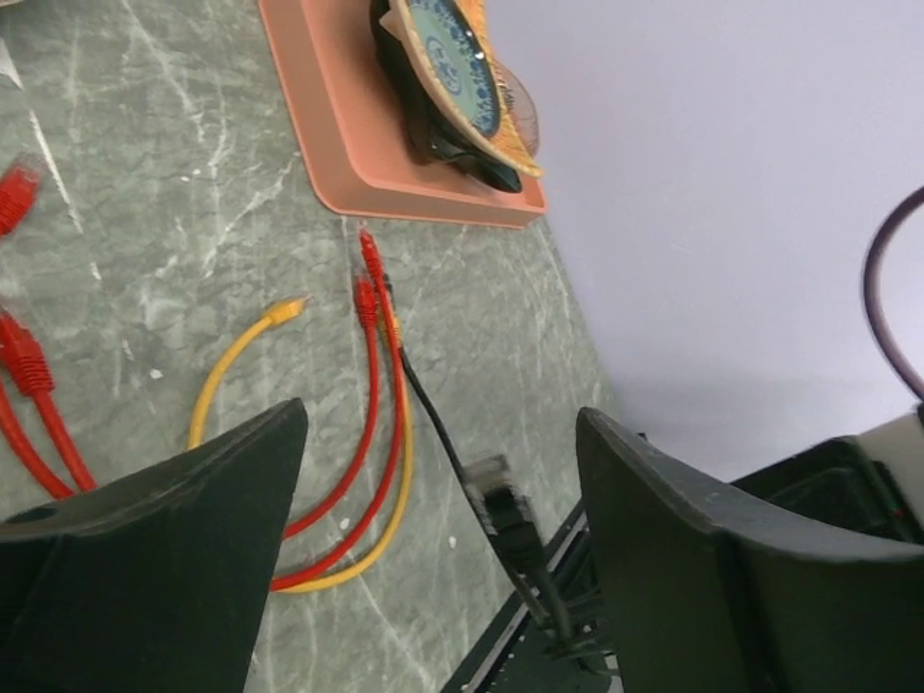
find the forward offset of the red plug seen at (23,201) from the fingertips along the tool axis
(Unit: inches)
It's 4.8in.

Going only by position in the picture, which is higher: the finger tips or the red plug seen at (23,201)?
The red plug seen at (23,201) is higher in the picture.

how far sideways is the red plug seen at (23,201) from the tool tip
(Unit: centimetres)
Approximately 18.7cm left.

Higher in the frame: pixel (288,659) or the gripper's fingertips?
The gripper's fingertips are higher in the frame.

